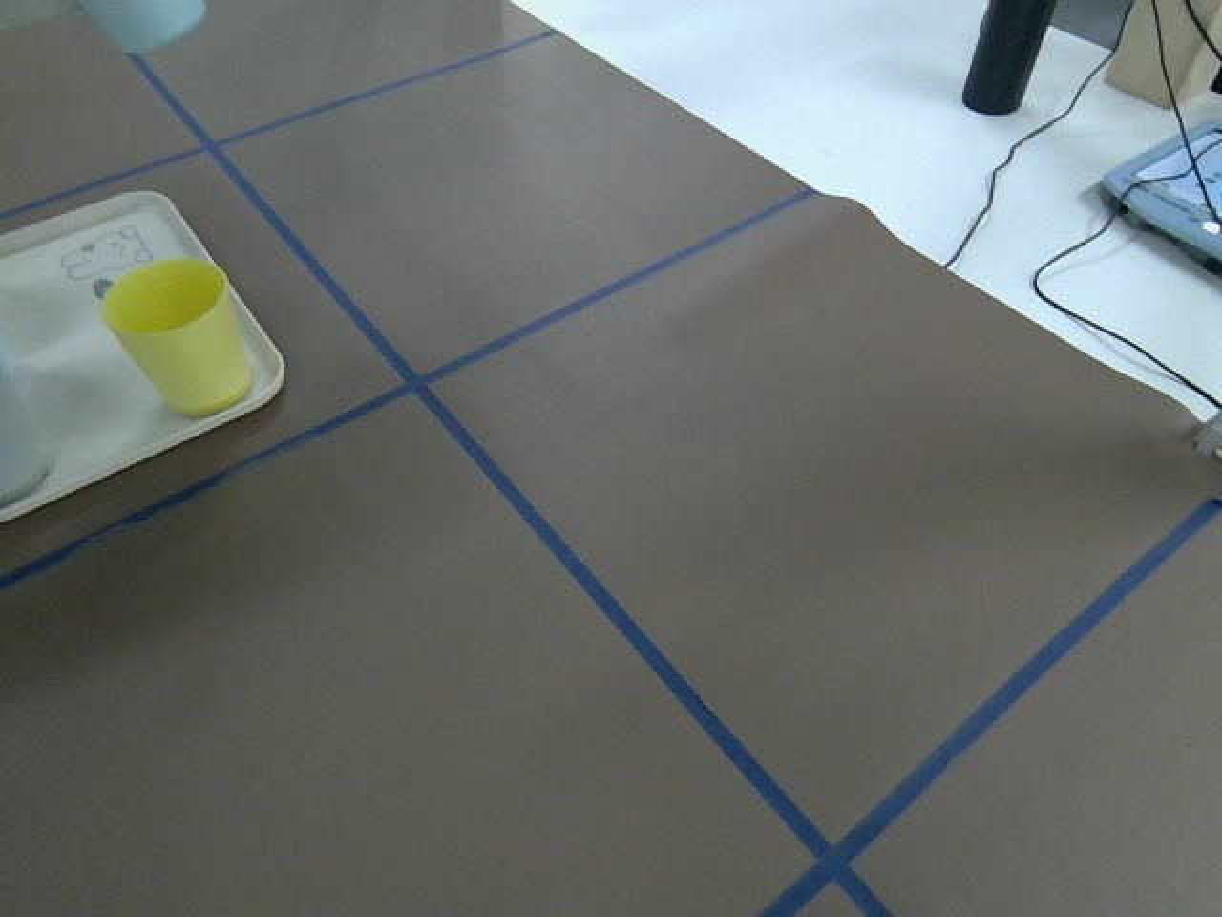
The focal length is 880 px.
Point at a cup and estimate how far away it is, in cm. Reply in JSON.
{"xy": [172, 314], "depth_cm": 58.4}
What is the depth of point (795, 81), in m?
1.125
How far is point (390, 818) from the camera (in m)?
0.426
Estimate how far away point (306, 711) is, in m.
0.463
